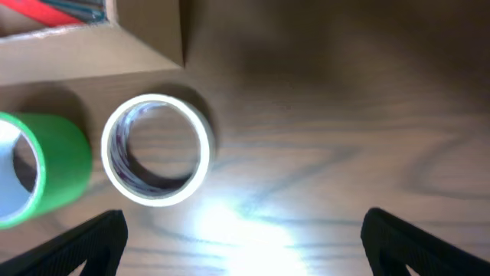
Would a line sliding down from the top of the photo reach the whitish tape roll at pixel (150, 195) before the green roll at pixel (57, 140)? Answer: no
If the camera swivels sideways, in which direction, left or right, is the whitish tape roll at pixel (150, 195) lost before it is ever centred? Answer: right
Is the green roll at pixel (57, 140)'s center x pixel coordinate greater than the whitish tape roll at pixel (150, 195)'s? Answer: no
